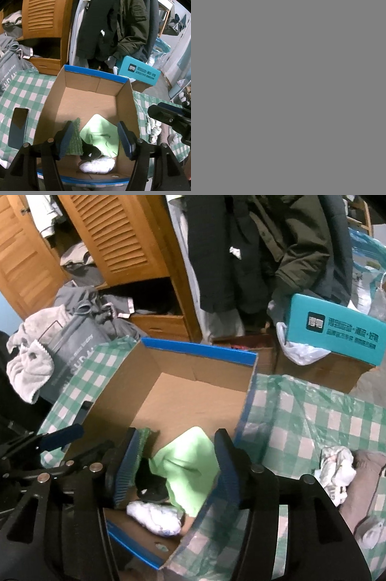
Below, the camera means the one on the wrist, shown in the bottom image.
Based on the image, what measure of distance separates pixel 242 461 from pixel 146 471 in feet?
0.764

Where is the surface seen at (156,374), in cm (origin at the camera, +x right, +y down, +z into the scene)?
(-8.3, -3.0, 40.7)

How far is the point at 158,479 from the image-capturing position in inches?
10.37

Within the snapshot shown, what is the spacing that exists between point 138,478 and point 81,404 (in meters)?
0.303

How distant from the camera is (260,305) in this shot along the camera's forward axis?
49.6 centimetres

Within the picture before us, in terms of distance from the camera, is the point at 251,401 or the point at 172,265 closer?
the point at 251,401

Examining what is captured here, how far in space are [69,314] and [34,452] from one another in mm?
686

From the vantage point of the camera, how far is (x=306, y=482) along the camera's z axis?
0.065 m

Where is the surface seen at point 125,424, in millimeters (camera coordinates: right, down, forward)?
(-137, 75, 350)

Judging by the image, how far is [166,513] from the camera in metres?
0.217

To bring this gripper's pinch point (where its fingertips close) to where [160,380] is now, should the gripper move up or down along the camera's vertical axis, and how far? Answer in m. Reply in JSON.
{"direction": "up", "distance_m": 0.053}

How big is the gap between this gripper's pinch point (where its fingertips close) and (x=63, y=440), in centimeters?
13.4

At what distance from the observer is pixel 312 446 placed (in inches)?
10.05

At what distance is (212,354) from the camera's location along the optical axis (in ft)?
0.948

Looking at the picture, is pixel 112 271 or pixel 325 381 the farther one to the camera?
pixel 112 271

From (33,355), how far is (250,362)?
0.572 m

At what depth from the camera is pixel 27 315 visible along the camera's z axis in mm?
663

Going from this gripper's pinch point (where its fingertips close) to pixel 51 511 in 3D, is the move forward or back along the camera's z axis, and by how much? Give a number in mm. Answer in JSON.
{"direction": "back", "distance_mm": 86}

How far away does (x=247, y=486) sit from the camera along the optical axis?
6.9 cm

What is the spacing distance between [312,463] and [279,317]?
1.489ft

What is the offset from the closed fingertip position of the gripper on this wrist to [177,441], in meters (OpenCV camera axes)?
(-0.017, 0.061, 0.191)

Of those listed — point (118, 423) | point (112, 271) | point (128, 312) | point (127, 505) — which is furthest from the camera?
point (128, 312)

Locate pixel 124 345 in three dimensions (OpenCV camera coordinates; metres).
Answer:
(-0.237, -0.149, 0.594)

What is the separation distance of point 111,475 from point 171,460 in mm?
246

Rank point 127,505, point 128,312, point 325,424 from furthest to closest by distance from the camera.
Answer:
point 128,312, point 325,424, point 127,505

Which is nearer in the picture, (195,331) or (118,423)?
(118,423)

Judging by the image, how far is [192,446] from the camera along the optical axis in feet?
1.010
